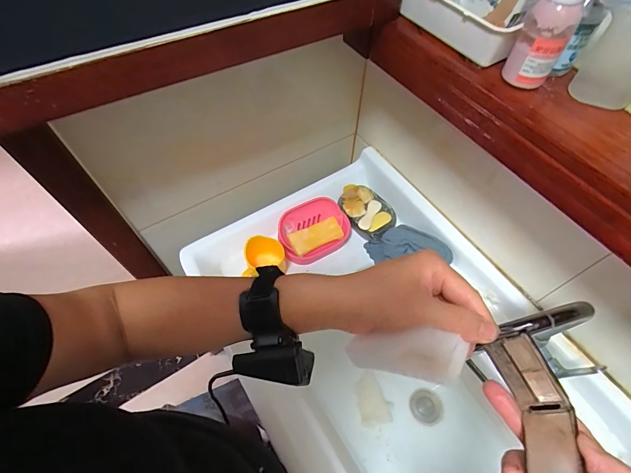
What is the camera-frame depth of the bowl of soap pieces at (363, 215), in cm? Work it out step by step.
Opposite edges: (343, 187), (386, 230)
Real size parallel to the image plane ≈ 13.8 cm
Size in the image = √((386 − 343)² + (230 − 187)²) = 61 px
Focal length ≈ 340 px
Distance from the camera = focal length × real size / size in the image = 340 × 13.8 / 61 = 76.9 cm
